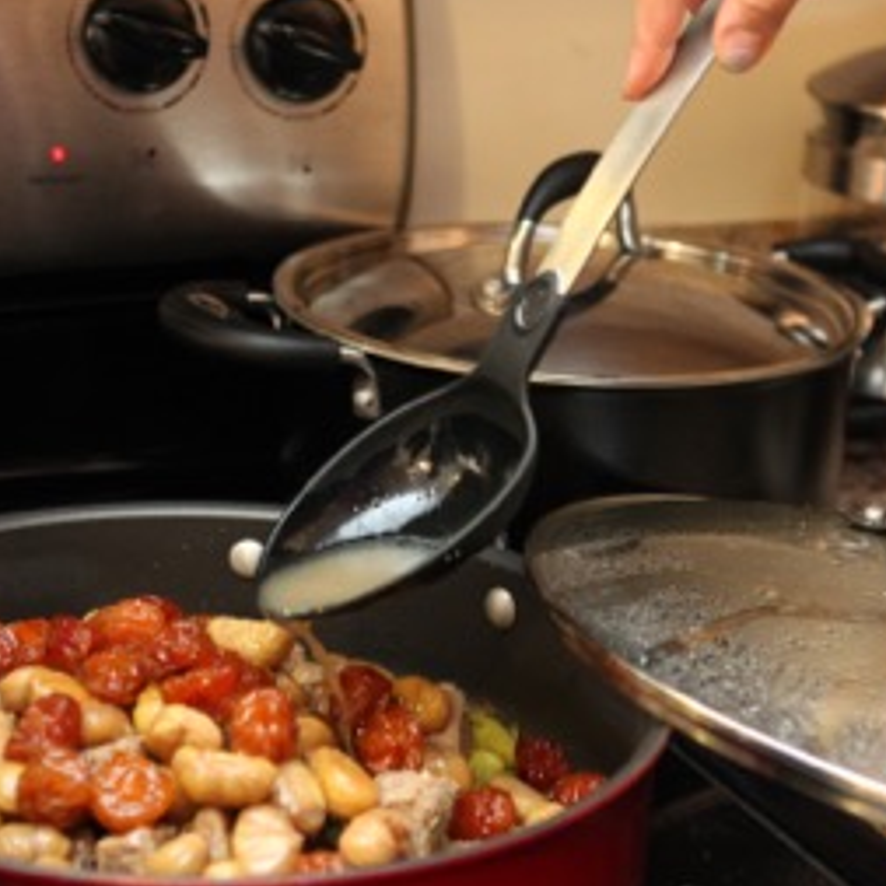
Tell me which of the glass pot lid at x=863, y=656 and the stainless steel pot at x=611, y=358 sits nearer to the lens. The glass pot lid is closest.
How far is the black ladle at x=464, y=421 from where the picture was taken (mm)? Looks like 1164mm.
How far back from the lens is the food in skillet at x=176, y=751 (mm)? It's roughly 1085mm from the lens.
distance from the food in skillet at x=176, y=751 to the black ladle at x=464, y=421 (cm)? About 16.2cm apart.
